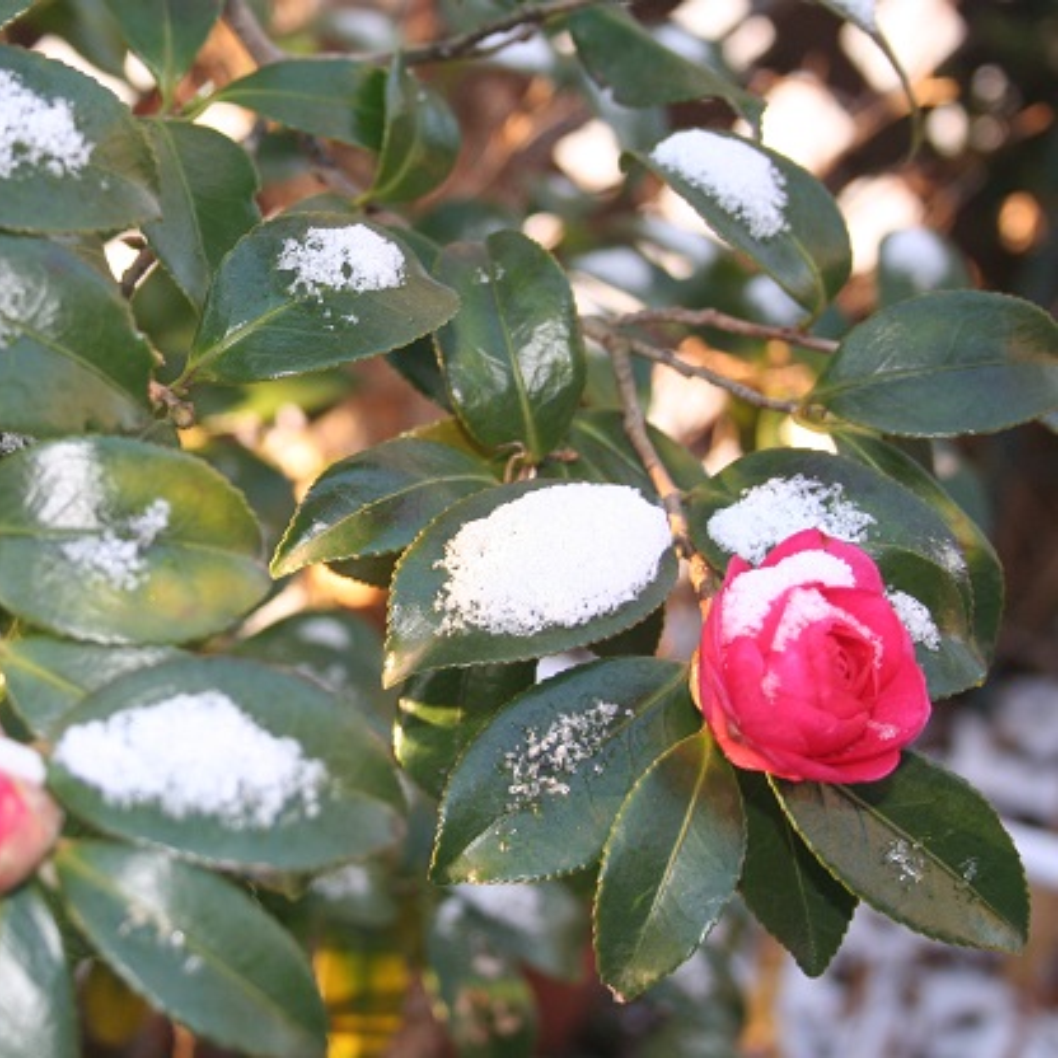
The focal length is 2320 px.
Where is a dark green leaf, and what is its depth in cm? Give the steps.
Pixel: (230, 766)
Edges: (62, 738), (400, 797)
Span in pixels = sqrt((400 - 62)^2 + (797 - 738)^2) = 343 px
True span ≈ 6.2 cm
Distance from the camera = focal length * true span / span in pixels = 2320 * 6.2 / 343 = 41.9 cm
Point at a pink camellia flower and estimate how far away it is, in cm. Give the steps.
Pixel: (810, 665)
Edges: (769, 555), (853, 782)
Span in pixels = sqrt((853 - 769)^2 + (782 - 555)^2) = 242 px
True span ≈ 4.8 cm
Distance from the camera = focal length * true span / span in pixels = 2320 * 4.8 / 242 = 46.0 cm
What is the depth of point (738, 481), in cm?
53.6
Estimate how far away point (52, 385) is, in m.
0.449
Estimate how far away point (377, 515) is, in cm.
52.6
